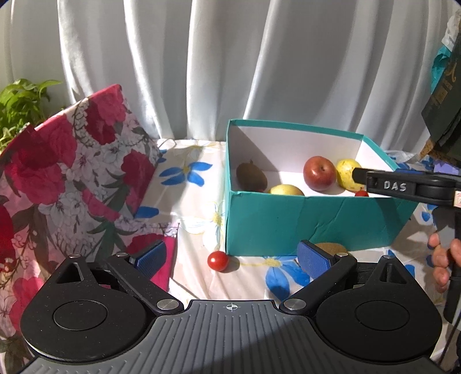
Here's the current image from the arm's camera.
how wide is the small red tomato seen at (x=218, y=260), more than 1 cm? Yes.
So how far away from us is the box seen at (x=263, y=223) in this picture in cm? Approx. 23.4 cm.
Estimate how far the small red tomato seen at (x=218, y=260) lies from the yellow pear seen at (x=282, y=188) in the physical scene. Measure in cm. Approx. 13.6 cm.
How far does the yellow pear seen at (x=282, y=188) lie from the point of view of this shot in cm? Approx. 30.5 cm.
